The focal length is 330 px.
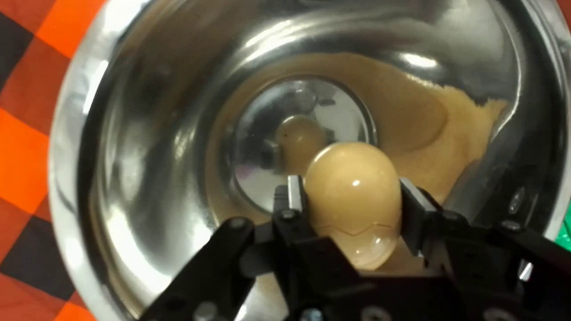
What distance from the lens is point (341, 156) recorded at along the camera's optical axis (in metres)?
0.148

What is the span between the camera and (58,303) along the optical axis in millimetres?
190

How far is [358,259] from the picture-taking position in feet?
0.458

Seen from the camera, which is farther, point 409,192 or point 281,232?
point 409,192

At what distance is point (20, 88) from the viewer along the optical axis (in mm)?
159

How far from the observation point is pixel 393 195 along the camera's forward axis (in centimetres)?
14.2

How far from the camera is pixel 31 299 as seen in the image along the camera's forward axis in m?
0.186

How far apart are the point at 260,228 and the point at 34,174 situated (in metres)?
0.129

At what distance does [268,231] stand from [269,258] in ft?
0.036

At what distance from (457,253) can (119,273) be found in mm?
122

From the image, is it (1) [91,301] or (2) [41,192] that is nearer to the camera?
(1) [91,301]

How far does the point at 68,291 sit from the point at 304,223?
0.158m

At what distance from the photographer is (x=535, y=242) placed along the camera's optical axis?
4.32 inches

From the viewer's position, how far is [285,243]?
11.0cm

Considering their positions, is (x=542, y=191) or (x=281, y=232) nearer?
(x=281, y=232)

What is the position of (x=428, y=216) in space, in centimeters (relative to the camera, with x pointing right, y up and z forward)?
(5.7, -2.2, 13.1)

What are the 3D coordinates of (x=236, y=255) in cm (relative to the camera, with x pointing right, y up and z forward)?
(-1.6, -2.9, 10.2)

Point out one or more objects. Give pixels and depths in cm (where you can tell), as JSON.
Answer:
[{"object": "yellowish-tan egg", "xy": [357, 195], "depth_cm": 13.7}, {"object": "shiny silver bowl", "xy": [156, 178]}]
